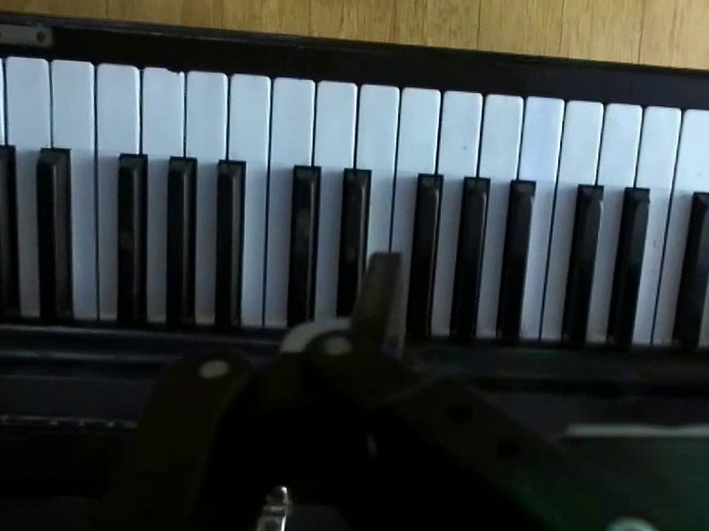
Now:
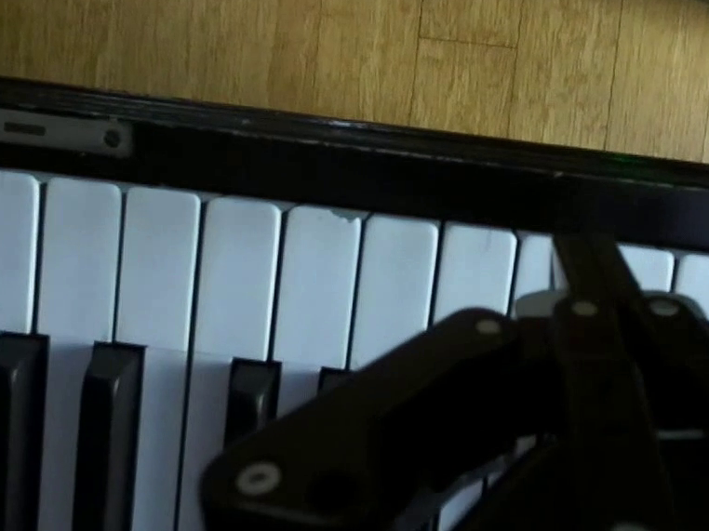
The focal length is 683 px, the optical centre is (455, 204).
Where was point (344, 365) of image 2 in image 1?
[183, 154]
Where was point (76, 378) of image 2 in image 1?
[32, 167]
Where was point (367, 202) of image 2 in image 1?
[191, 66]
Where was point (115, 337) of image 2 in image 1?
[52, 144]
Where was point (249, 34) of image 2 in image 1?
out of view
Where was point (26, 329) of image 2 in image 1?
[2, 143]
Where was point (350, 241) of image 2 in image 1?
[179, 87]
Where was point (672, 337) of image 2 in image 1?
on the gripper
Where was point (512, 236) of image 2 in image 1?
[269, 79]
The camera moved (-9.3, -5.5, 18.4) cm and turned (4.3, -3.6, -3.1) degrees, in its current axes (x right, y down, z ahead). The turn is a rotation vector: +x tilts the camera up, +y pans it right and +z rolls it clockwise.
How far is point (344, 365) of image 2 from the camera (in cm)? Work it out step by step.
Match in image 1: (183, 154)
Lens distortion: small
Without the rotation = (183, 154) rotated by (-4.3, 3.6, 3.1) degrees = (234, 193)
Parallax in y = 193 − 365 = -172 px
Pixels from centre = 193 − 204 = -11 px
Depth = (focal length × move down − pixels from centre × move ahead) ÷ parallax = (683 × (-5.5) − (-11) × 18.4) ÷ (-172) = (-3756.5 − (-202.4)) ÷ (-172) = -3554.1 ÷ (-172) = 20.7 cm
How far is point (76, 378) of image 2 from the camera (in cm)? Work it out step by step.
Match in image 1: (32, 167)
Lens distortion: small
Without the rotation = (32, 167) rotated by (-4.3, 3.6, 3.1) degrees = (91, 198)
Parallax in y = 198 − 378 = -180 px
Pixels from centre = 198 − 204 = -6 px
Depth = (focal length × move down − pixels from centre × move ahead) ÷ parallax = (683 × (-5.5) − (-6) × 18.4) ÷ (-180) = (-3756.5 − (-110.4)) ÷ (-180) = -3646.1 ÷ (-180) = 20.3 cm
